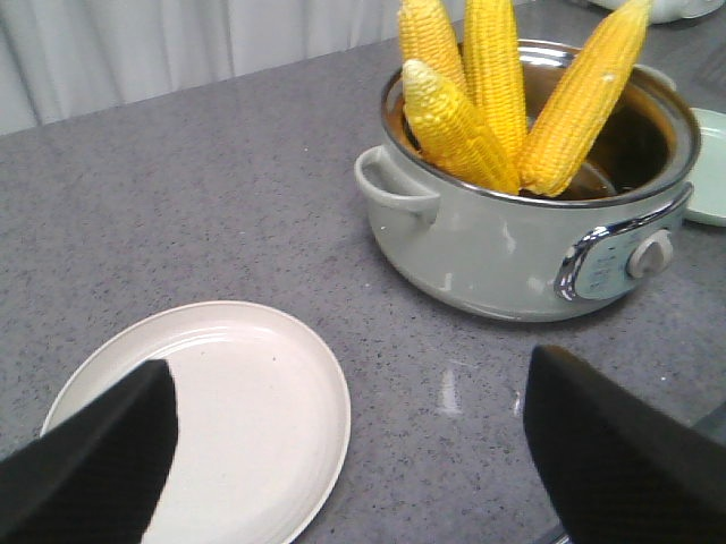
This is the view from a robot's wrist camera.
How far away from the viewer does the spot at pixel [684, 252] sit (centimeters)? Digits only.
51.6

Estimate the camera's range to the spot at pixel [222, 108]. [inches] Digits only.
27.5

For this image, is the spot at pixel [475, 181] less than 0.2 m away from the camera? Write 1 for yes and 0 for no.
0

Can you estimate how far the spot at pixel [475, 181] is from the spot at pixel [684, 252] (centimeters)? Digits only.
24.7

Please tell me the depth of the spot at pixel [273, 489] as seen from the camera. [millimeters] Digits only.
351

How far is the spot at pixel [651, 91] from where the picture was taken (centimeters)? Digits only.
46.1

